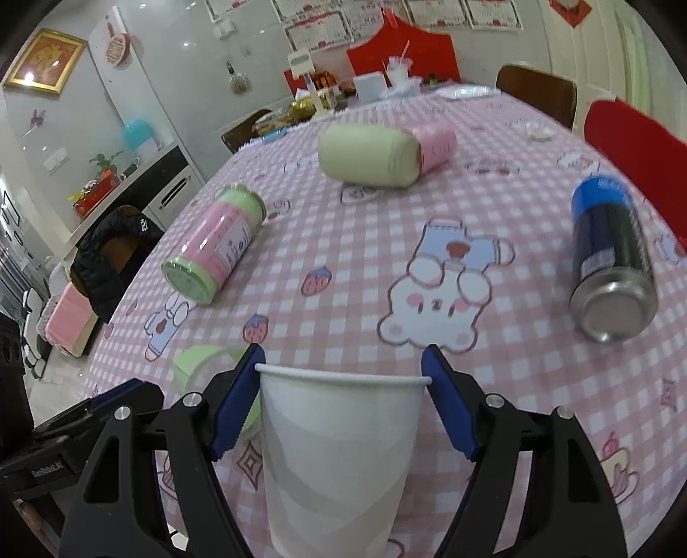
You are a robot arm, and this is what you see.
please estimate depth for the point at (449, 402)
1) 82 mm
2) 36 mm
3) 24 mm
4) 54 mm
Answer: 1
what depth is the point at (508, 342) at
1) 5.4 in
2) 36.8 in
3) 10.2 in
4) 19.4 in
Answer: 1
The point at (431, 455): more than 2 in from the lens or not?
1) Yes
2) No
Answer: 1
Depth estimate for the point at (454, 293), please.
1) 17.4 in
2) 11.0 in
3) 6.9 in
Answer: 3
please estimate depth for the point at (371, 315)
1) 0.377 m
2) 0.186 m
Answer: 2
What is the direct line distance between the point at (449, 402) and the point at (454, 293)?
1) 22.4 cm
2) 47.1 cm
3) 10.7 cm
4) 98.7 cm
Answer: 3
